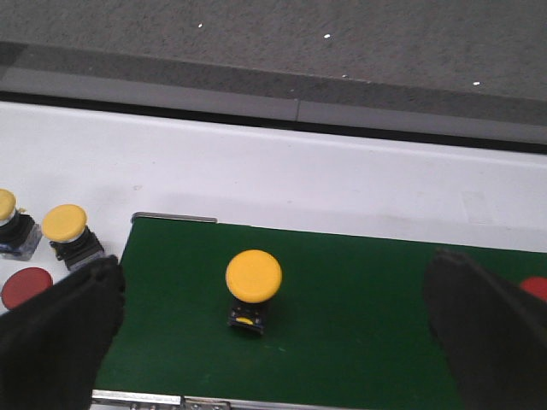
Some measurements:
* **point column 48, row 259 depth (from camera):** 42.8 cm
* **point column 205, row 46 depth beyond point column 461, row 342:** 41.5 cm
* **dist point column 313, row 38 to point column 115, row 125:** 27.6 cm
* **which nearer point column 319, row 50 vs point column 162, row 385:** point column 162, row 385
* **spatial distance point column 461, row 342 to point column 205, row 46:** 47.6 cm
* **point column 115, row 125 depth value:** 54.6 cm
